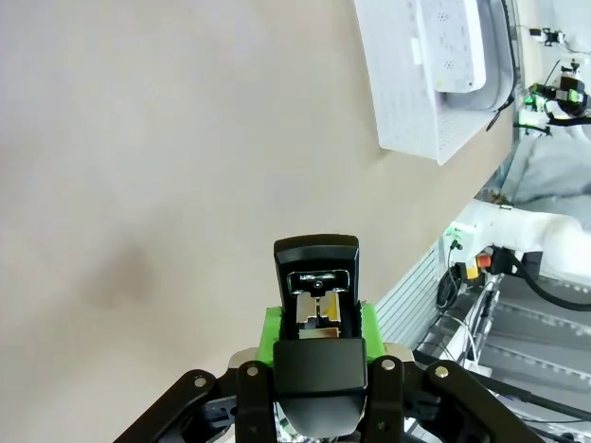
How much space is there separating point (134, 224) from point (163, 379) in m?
0.124

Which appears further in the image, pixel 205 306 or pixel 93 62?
pixel 205 306

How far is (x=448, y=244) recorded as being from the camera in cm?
87.2

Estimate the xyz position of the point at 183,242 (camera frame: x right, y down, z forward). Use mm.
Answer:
(-76, 14, 224)

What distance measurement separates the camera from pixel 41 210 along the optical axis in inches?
6.07

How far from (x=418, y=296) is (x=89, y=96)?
2.845 ft

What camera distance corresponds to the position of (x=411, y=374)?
0.095m

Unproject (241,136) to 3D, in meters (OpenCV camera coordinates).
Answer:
(-0.039, -0.061, 0.239)

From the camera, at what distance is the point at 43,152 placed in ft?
0.489

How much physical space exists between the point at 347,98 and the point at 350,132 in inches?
1.32

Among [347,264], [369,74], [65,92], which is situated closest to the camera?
[347,264]

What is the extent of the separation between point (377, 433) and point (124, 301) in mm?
185

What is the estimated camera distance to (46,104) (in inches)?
5.67

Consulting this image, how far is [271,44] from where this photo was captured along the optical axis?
9.35 inches

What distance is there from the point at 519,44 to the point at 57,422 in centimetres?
190.4

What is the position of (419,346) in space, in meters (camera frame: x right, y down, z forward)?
(0.379, 0.384, 0.959)

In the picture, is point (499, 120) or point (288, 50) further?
point (499, 120)

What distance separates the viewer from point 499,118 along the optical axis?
2.283ft

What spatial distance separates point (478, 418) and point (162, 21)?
24.4cm

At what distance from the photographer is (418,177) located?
43.9cm

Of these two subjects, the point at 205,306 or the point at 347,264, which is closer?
the point at 347,264

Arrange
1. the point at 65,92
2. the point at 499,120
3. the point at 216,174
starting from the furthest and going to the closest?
the point at 499,120 > the point at 216,174 > the point at 65,92

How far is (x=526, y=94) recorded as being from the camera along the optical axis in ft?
4.599
